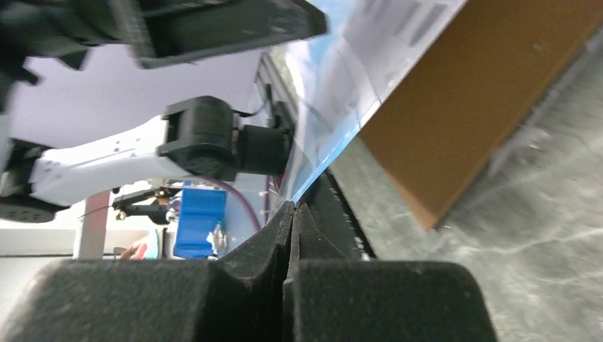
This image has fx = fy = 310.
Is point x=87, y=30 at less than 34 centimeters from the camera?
yes
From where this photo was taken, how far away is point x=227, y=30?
16 centimeters
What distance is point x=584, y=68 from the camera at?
12 centimeters
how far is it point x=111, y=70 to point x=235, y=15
54 centimeters
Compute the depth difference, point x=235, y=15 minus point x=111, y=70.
-41 centimeters
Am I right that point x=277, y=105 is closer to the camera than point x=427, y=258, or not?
no
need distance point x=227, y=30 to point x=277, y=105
32 centimeters
